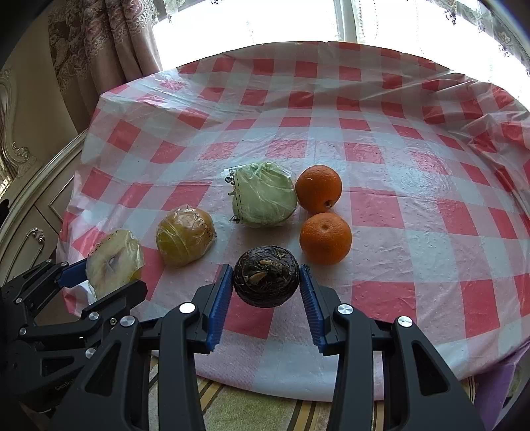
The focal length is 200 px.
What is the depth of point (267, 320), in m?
0.137
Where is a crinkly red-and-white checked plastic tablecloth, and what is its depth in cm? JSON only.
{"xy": [380, 139], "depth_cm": 28.1}
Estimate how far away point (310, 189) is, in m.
0.174
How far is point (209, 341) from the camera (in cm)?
6.5
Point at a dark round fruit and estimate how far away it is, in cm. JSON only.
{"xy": [266, 277], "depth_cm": 10.8}
